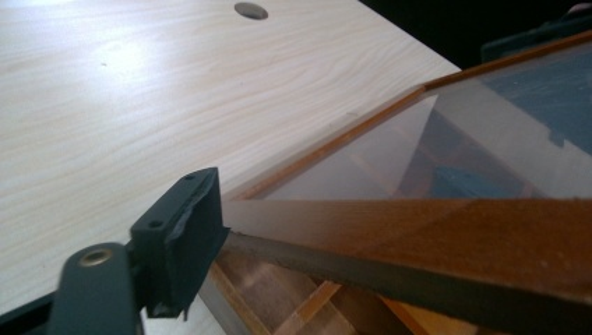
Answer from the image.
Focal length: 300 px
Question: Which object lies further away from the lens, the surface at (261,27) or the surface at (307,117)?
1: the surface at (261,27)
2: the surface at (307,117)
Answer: 1: the surface at (261,27)

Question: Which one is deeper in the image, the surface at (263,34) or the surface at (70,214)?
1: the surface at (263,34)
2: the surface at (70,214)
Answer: 1: the surface at (263,34)

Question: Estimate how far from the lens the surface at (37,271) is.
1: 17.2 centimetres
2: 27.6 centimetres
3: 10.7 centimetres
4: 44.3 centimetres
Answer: 1: 17.2 centimetres

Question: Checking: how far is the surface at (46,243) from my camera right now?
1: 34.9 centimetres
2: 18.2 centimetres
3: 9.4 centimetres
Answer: 2: 18.2 centimetres

